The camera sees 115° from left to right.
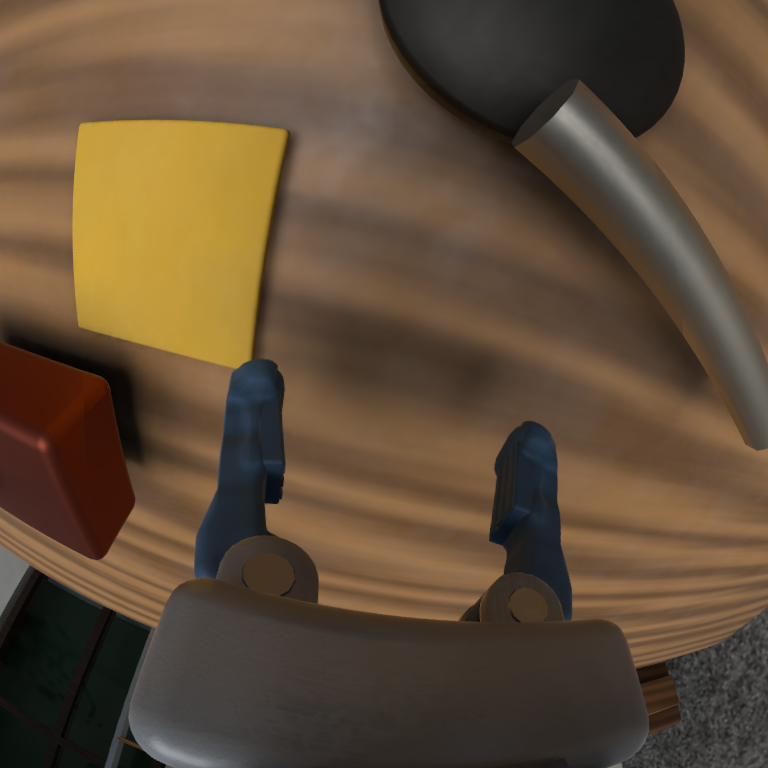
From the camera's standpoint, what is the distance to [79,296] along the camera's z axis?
0.139 meters

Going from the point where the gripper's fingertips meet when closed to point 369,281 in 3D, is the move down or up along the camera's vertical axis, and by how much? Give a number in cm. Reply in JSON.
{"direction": "up", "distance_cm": 5.0}

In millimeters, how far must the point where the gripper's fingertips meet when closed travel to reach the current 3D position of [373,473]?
80

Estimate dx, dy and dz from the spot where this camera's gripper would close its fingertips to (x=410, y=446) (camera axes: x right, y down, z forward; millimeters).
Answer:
(9, 19, 61)

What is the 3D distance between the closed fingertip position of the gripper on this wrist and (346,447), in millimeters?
70

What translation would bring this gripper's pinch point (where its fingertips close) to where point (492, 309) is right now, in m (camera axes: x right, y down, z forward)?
(0.039, -0.041, 0.023)

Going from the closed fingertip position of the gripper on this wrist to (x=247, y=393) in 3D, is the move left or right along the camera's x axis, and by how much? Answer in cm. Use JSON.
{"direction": "left", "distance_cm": 4.1}

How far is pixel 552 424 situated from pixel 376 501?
10.2 cm

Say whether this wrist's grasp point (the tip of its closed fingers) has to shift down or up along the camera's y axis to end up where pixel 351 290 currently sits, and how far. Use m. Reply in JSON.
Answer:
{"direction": "up", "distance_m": 0.047}

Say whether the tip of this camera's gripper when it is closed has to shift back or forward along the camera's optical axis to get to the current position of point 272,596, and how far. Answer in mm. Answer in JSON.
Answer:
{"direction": "back", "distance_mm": 79}

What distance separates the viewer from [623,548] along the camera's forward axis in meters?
0.233

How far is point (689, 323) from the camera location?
89 millimetres

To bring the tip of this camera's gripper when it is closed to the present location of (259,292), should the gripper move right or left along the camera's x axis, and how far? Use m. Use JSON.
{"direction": "left", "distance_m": 0.053}

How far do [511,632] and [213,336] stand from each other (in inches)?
5.83

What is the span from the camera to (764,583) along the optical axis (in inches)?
12.98

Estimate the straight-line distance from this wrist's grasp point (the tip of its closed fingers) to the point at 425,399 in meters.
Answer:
0.049

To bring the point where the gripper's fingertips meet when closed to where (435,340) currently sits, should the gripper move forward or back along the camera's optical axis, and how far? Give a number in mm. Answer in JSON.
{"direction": "forward", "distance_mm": 31}

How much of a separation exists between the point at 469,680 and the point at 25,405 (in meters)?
0.170

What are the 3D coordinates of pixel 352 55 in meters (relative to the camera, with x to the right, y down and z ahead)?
(-0.011, -0.113, 0.098)

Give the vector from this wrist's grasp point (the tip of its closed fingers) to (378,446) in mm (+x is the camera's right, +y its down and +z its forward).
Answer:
(-7, 19, 62)
